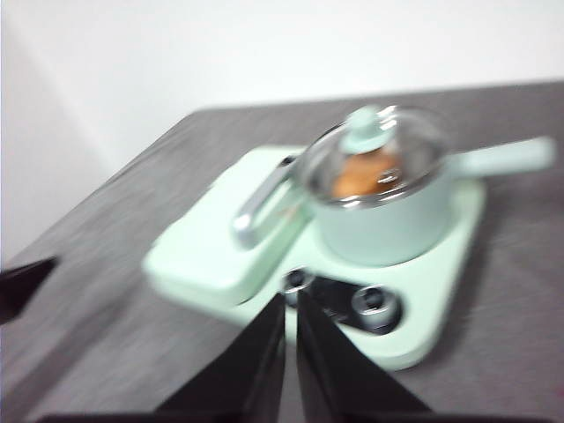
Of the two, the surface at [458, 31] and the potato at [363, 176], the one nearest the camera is the potato at [363, 176].
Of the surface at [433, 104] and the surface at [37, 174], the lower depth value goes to the surface at [433, 104].
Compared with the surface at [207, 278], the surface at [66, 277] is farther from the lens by 25.6 centimeters.
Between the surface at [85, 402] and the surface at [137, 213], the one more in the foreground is the surface at [85, 402].
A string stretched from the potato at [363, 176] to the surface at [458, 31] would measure 44.3 centimeters.
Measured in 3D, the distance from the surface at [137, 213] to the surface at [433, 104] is 59.3 centimeters.
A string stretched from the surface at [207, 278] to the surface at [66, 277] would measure 39.4 centimeters.
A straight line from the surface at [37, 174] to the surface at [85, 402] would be 118.7 centimeters long.
